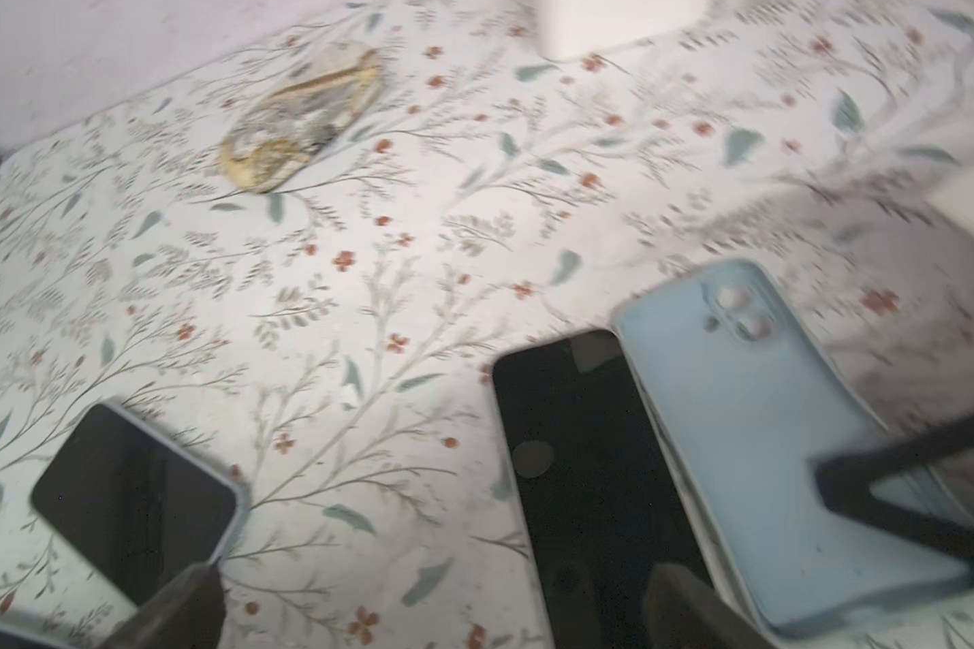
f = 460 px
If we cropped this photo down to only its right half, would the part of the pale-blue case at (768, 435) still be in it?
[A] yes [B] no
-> A
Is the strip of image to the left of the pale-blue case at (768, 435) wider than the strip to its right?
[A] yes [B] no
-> A
